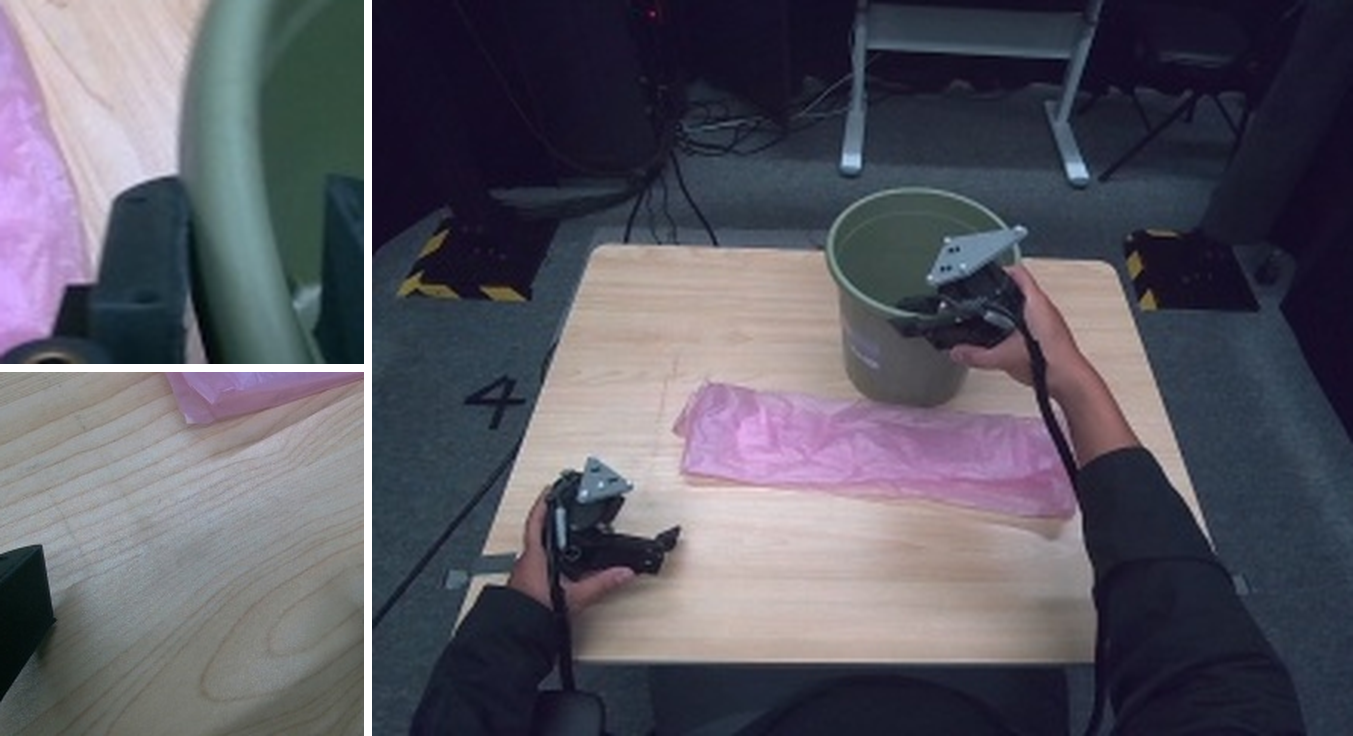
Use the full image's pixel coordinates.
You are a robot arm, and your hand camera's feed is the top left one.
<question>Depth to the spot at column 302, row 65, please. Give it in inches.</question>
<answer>7.3 in.</answer>
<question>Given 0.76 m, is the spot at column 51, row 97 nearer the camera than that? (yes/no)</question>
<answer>Yes.</answer>
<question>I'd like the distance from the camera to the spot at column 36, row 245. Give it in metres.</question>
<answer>0.302 m.</answer>
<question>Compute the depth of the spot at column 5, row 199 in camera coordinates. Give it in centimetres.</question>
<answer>31.0 cm.</answer>
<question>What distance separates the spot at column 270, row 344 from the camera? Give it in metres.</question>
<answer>0.087 m.</answer>
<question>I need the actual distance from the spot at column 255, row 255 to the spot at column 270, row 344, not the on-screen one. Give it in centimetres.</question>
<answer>1.1 cm.</answer>
